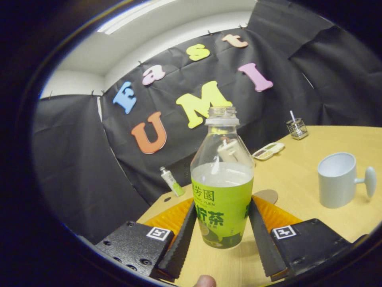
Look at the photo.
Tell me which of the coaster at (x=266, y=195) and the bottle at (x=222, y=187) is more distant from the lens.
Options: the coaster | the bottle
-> the coaster
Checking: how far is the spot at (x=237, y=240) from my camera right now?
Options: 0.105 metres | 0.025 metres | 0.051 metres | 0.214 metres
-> 0.105 metres
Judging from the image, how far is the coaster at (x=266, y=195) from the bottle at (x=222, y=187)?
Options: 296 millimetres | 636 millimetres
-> 296 millimetres
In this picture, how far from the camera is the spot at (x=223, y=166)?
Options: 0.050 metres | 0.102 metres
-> 0.102 metres
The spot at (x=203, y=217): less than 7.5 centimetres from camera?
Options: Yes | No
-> No
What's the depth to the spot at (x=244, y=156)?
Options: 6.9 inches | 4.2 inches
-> 4.2 inches
